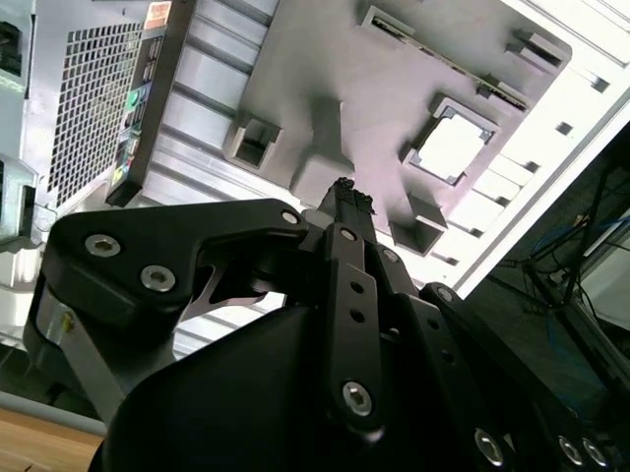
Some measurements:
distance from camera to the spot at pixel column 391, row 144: 0.34 metres.
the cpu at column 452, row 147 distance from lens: 0.32 metres.
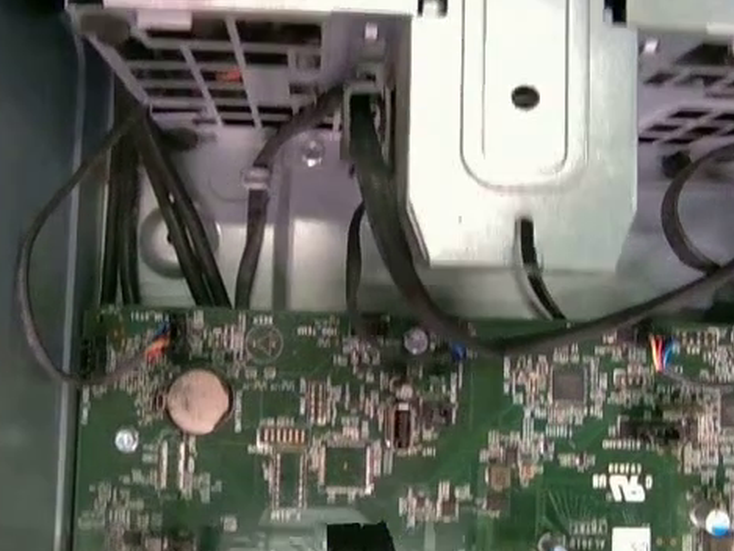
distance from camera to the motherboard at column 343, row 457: 0.20 metres.
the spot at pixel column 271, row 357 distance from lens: 0.20 metres.
